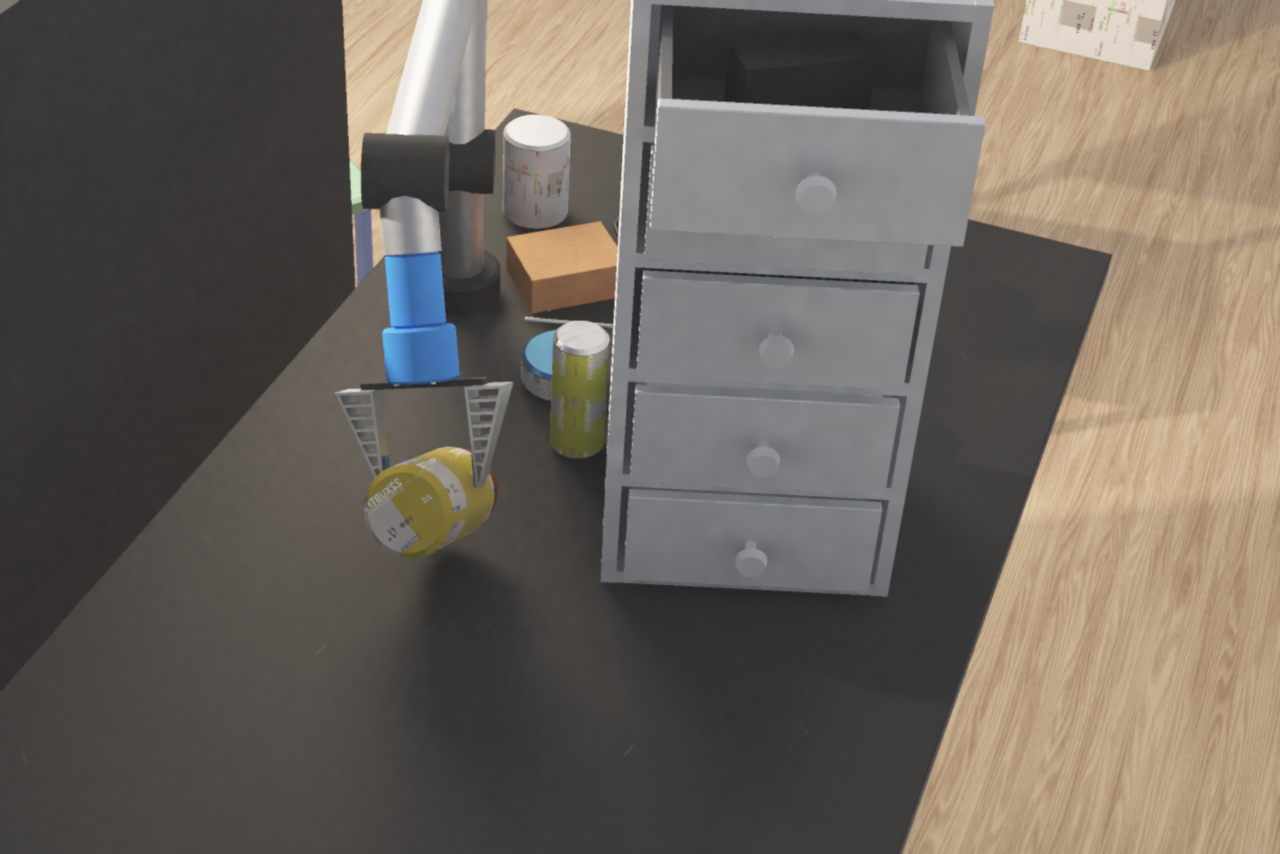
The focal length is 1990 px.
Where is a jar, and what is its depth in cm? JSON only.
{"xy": [427, 503], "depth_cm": 169.9}
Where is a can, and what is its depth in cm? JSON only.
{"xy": [579, 389], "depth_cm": 187.9}
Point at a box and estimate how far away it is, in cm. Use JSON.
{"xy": [563, 266], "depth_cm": 211.7}
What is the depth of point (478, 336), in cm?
208.5
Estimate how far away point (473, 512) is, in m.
1.751
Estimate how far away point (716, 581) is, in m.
1.789
